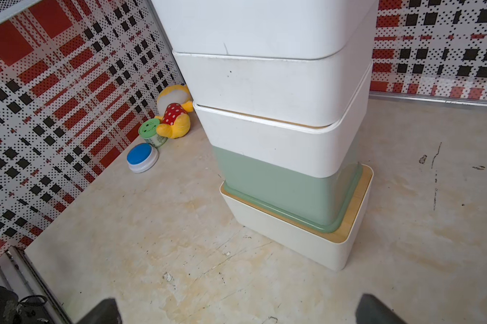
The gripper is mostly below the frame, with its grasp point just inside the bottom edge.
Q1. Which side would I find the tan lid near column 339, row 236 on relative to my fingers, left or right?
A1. Right

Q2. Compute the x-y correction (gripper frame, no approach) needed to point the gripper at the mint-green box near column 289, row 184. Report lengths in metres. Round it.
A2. 0.07 m to the right, 0.05 m down

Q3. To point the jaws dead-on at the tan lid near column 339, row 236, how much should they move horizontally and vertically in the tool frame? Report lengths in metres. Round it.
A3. 0.13 m to the right, 0.12 m down

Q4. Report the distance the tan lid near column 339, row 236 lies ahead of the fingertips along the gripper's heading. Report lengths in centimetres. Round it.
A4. 19 cm

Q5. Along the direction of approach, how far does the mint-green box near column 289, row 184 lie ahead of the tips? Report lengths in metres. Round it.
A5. 0.20 m

